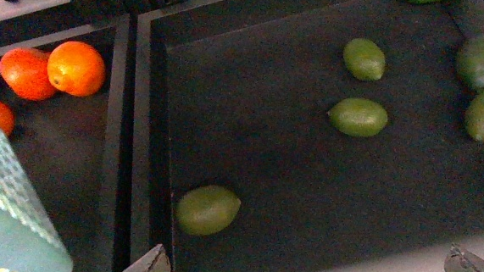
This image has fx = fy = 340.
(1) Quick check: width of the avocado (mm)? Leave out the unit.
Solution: 85
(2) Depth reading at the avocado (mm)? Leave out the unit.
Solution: 426
